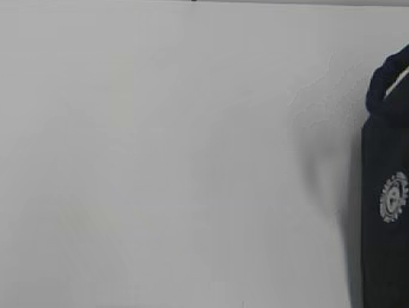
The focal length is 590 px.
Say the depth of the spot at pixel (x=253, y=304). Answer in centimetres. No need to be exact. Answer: 26 cm
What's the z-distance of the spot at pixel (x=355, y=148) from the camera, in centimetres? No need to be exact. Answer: 32 cm
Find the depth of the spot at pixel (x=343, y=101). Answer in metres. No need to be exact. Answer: 0.34 m
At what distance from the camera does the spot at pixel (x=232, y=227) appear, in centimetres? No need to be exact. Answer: 28 cm
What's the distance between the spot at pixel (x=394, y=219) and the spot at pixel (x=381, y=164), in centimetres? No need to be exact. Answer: 4 cm
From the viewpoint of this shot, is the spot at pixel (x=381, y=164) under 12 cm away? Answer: No
